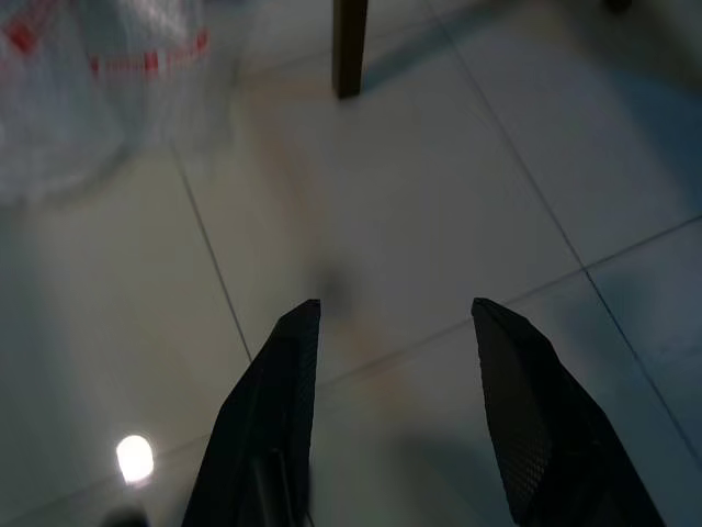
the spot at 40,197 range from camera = 69.1 centimetres.
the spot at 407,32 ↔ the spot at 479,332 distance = 88.7 centimetres.
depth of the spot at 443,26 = 88.7 centimetres.
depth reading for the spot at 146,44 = 73.3 centimetres.
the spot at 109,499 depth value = 59.3 centimetres.
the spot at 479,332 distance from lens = 10.7 centimetres.
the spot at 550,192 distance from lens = 78.0 centimetres.
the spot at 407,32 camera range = 86.4 centimetres.
